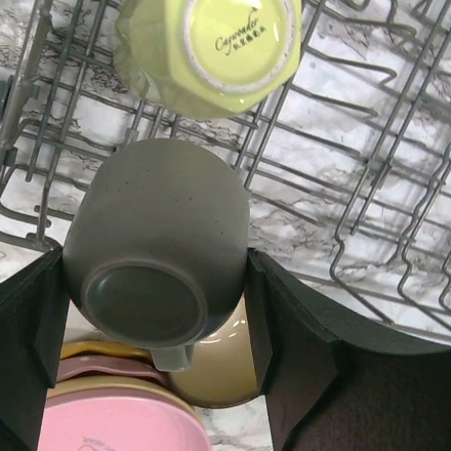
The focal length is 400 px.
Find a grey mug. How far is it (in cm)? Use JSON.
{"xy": [155, 250], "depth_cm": 11.3}
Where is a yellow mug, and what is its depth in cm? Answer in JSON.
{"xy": [207, 28], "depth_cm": 15.2}
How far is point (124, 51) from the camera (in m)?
0.234
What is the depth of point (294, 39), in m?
0.164
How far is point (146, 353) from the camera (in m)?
0.329
